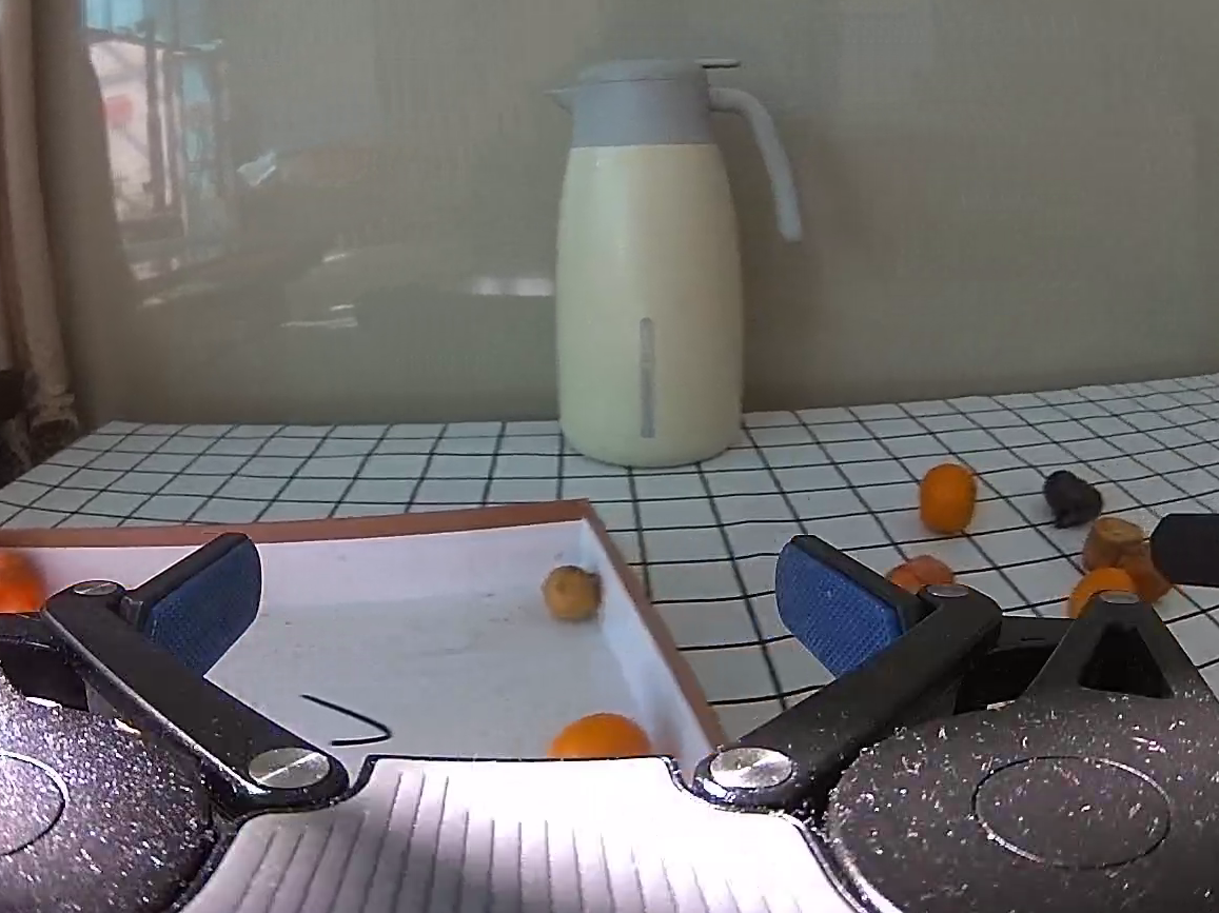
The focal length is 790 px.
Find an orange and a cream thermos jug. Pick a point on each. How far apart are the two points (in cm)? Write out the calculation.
Orange: pixel (951, 487), depth ~ 38.7 cm
Cream thermos jug: pixel (647, 230), depth ~ 49.9 cm
Gap in the image plane ~ 22.0 cm
Depth gap = 49.9 - 38.7 = 11.2 cm
Straight-line distance = sqrt(gap in the image plane**2 + depth gap**2) = sqrt(22.0**2 + 11.2**2) = 24.7 cm
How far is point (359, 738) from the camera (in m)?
0.273
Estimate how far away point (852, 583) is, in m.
0.108
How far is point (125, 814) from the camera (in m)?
0.050
